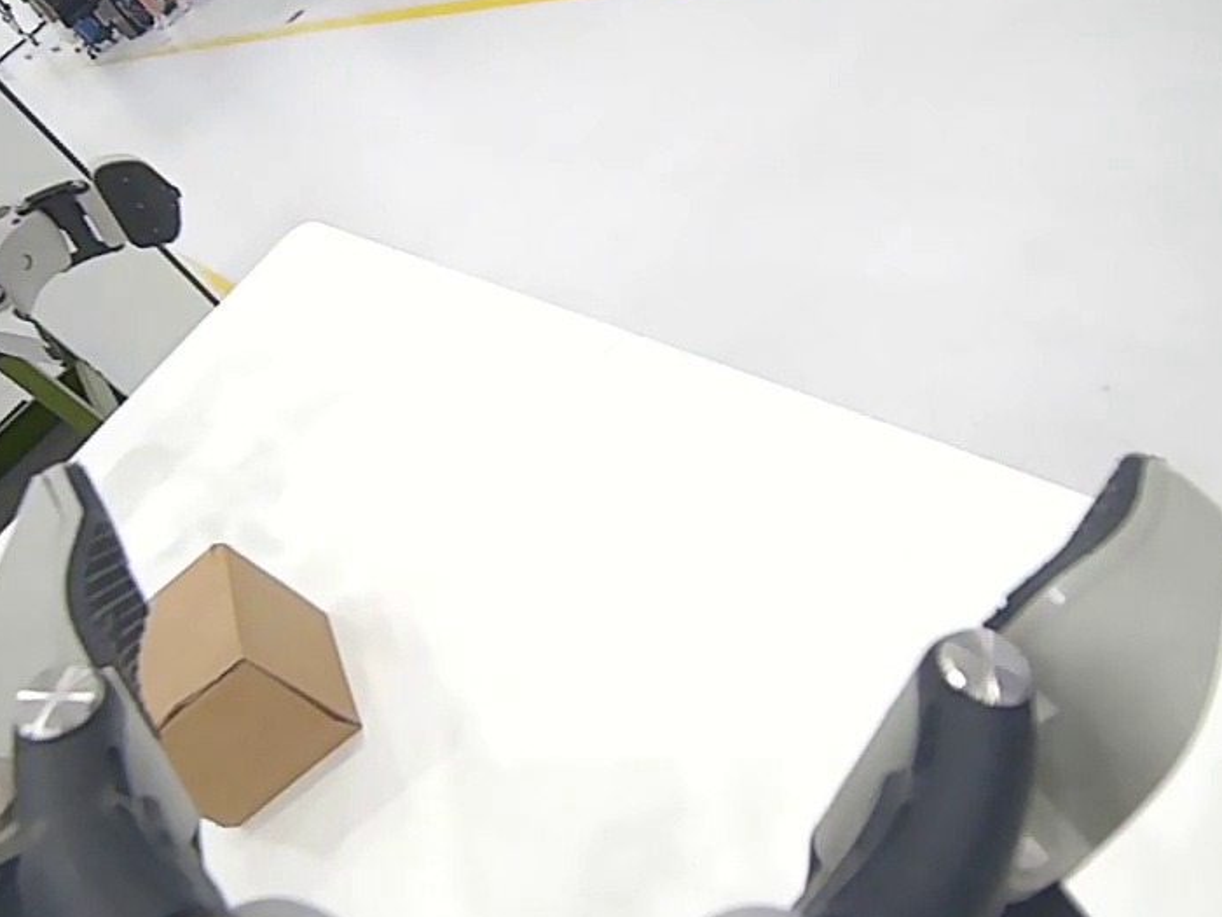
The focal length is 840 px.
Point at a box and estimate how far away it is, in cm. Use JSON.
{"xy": [247, 697], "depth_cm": 35.2}
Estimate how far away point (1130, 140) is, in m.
1.19
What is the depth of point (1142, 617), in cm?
8.0
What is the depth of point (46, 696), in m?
0.08
